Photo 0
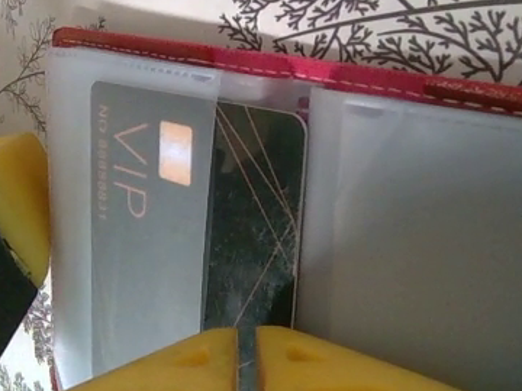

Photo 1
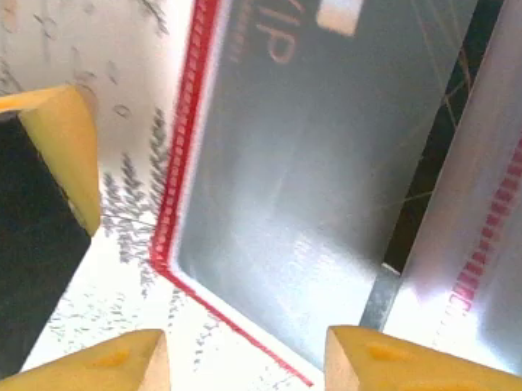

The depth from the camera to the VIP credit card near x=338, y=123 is 0.122 m.
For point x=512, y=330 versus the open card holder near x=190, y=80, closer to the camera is point x=512, y=330.
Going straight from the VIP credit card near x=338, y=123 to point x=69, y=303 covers 0.133 m.
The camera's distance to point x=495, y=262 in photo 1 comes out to 0.107 m.
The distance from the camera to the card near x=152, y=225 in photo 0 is 0.111 m.
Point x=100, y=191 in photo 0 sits 0.120 m from the camera.
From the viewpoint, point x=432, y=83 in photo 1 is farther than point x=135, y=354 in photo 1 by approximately 0.025 m.
